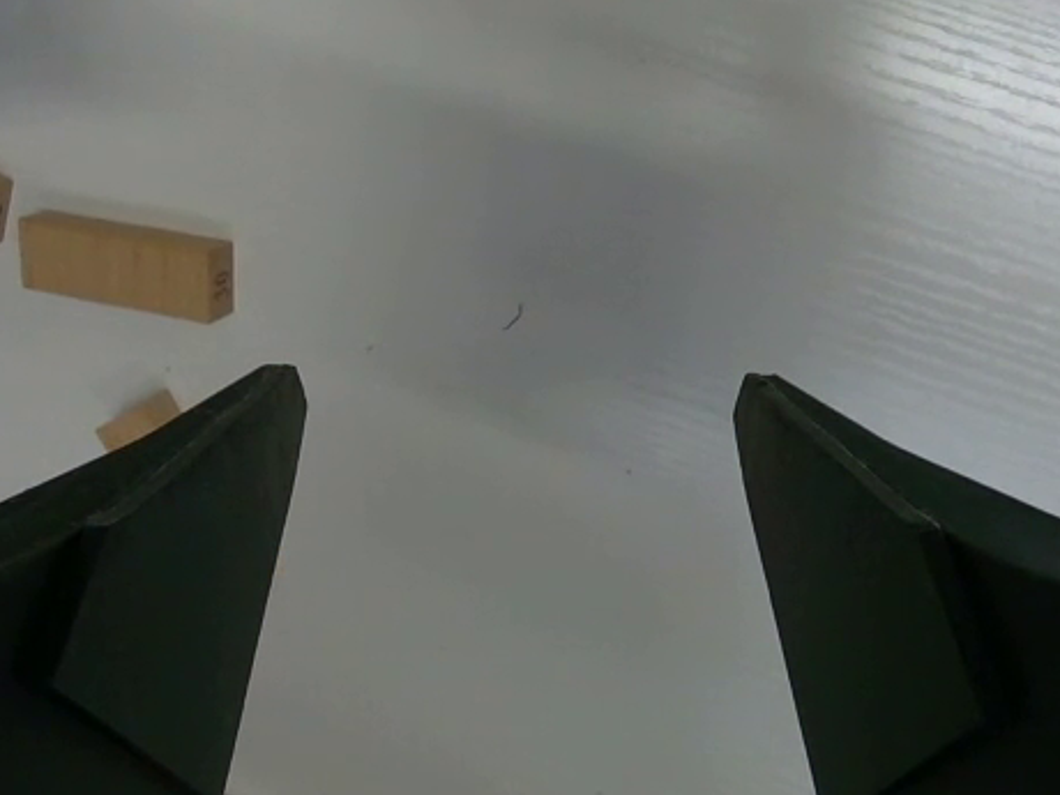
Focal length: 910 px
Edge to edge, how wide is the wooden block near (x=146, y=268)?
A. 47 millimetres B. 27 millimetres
B

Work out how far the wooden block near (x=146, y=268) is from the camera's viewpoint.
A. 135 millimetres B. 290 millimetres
B

